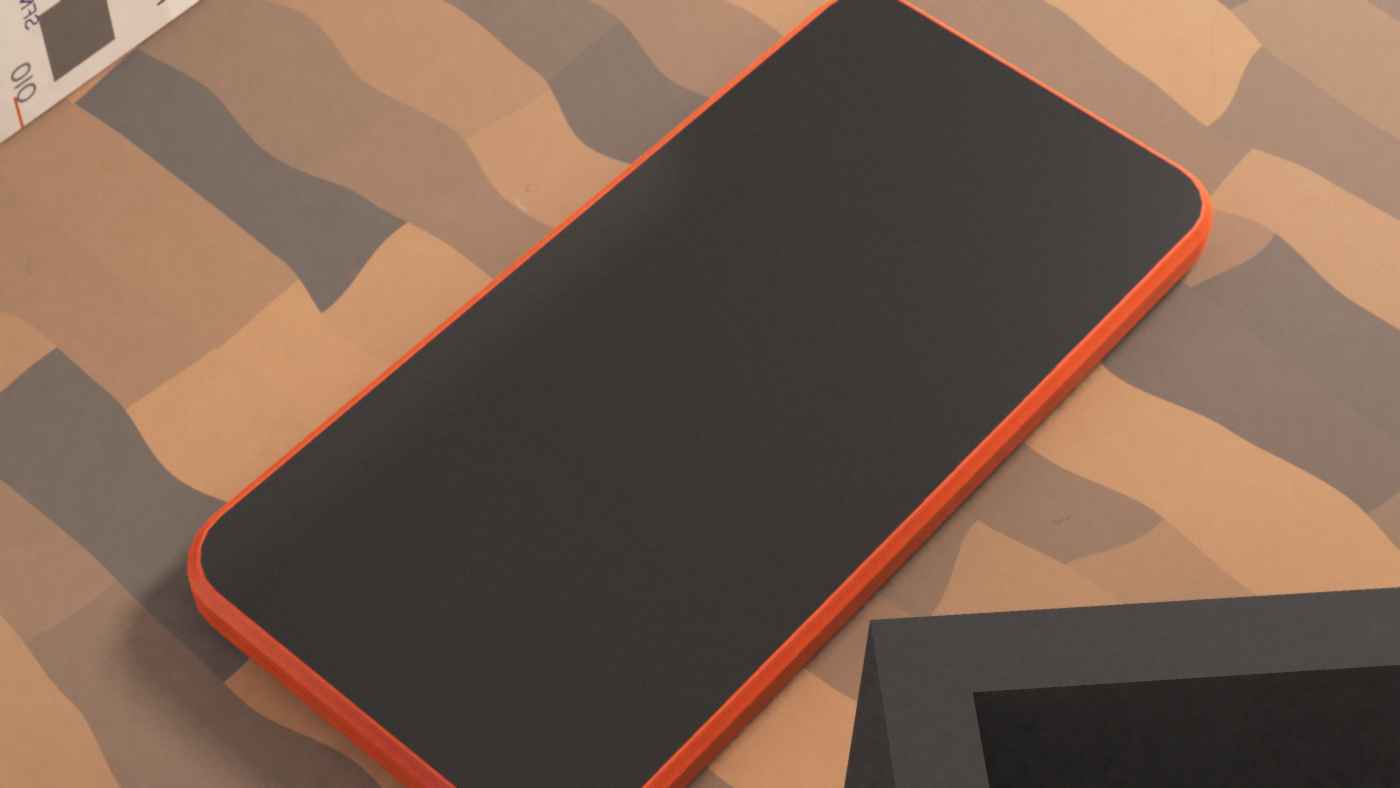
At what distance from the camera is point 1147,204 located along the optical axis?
38.3 centimetres

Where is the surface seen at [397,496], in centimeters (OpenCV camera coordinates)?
(-4.2, 1.4, 34.7)

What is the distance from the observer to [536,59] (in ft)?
1.34

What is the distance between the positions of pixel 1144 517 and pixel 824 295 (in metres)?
0.06

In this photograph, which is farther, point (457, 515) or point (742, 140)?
point (742, 140)

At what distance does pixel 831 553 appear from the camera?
0.34m

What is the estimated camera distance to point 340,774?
1.083 feet

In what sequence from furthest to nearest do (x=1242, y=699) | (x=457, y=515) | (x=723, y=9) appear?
(x=723, y=9), (x=457, y=515), (x=1242, y=699)

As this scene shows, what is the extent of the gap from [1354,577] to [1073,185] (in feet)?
0.24

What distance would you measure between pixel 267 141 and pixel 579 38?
54 mm

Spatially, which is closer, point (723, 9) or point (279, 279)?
point (279, 279)

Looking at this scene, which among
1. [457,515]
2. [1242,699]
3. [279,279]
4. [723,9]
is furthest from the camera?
[723,9]

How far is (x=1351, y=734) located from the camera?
0.27 m

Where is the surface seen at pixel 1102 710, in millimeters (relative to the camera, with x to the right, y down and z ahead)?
(41, 33, 259)

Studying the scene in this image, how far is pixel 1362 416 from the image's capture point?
1.214ft

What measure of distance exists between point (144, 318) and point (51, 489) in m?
0.03

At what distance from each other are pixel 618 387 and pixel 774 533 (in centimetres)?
3.3

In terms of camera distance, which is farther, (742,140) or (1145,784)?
(742,140)

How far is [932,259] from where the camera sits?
37.5cm

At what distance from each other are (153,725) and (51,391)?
59 mm

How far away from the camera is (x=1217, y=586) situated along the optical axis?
13.84 inches

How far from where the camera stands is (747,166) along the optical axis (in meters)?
0.39

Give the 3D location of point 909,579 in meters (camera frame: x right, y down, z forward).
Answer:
(0.029, 0.026, 0.351)
